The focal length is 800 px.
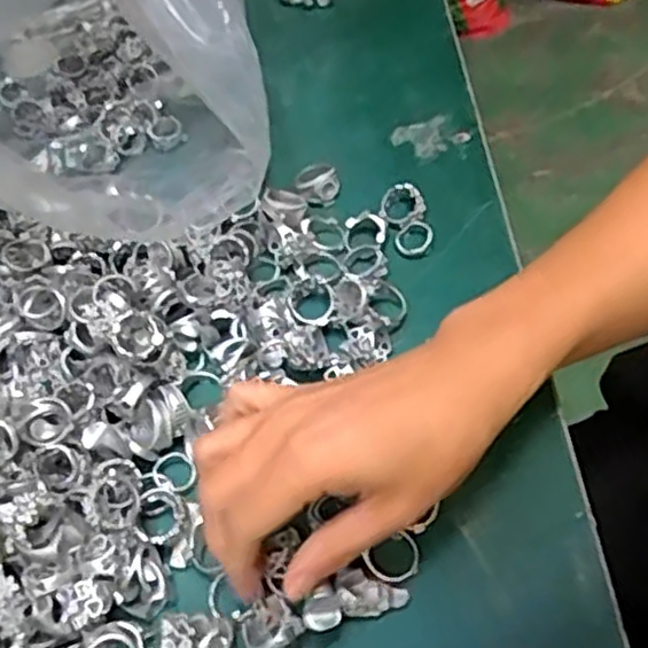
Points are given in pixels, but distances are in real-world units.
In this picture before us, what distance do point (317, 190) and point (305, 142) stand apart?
56 mm

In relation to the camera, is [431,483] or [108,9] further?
[108,9]

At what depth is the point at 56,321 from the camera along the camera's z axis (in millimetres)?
406

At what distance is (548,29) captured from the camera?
65.73 inches

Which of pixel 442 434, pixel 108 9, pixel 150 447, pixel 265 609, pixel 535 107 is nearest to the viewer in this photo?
pixel 442 434

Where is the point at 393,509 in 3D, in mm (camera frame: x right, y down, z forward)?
(26, 68, 287)

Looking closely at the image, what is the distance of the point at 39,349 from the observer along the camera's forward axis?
39.7 centimetres

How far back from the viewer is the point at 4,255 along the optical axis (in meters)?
0.445

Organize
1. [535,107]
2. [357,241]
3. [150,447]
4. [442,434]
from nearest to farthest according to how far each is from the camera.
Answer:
[442,434] → [150,447] → [357,241] → [535,107]

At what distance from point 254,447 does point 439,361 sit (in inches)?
3.01

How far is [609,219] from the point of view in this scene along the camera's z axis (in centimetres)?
35.3

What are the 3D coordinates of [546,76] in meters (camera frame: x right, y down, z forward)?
(0.437, -0.484, 1.571)

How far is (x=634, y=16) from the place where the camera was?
66.46 inches

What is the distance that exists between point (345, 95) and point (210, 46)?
133 millimetres

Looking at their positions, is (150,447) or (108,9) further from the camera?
(108,9)

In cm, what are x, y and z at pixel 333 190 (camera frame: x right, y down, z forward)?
(0.6, -7.6, 46.0)

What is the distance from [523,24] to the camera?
5.579 ft

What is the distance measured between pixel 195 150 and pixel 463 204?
175 mm

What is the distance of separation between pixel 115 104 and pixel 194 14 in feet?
0.439

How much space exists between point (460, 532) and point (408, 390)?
3.26 inches

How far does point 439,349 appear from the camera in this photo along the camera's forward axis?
0.992ft

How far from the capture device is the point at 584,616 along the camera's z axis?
30.9cm

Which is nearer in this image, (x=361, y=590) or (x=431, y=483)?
(x=431, y=483)
